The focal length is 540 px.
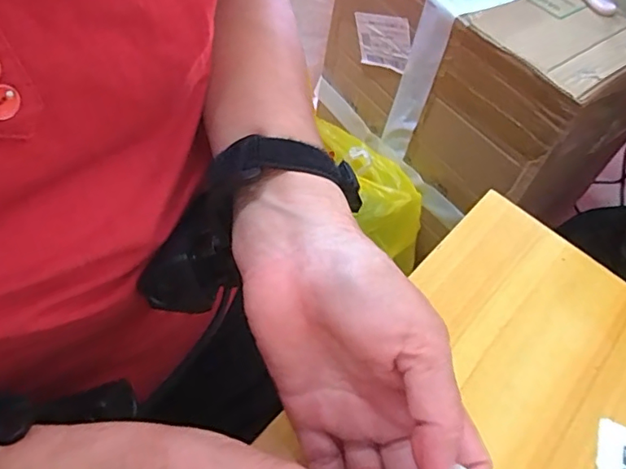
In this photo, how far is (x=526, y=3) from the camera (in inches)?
21.82

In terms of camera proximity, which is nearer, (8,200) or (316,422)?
(8,200)

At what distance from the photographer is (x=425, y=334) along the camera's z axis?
216 mm

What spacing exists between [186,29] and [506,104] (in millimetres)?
401

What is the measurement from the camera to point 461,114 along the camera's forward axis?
60.2 centimetres

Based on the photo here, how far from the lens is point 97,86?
0.213 meters

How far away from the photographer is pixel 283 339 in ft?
0.760

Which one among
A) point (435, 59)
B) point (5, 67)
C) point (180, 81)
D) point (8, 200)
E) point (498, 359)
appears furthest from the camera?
point (435, 59)

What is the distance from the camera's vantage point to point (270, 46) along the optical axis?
0.941ft

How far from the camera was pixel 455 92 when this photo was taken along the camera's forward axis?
58.9 centimetres

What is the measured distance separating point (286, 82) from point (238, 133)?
3.9cm

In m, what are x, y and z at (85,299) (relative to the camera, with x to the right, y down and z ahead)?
(-0.102, 0.028, 0.245)

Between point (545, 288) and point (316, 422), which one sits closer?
point (316, 422)

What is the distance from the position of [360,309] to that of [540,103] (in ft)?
1.266

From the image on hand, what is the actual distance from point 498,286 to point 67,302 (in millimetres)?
243

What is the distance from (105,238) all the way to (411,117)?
1.619ft

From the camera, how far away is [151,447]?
0.616ft

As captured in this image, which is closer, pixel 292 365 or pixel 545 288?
pixel 292 365

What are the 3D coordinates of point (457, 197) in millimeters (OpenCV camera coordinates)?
(179, -49, 675)

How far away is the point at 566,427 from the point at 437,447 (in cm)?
12.4

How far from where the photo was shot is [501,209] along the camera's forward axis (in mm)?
371

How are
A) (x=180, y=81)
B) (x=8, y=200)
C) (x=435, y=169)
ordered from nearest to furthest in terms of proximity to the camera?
(x=8, y=200) → (x=180, y=81) → (x=435, y=169)

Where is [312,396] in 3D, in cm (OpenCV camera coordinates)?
(-0.1, 6.9, 24.9)
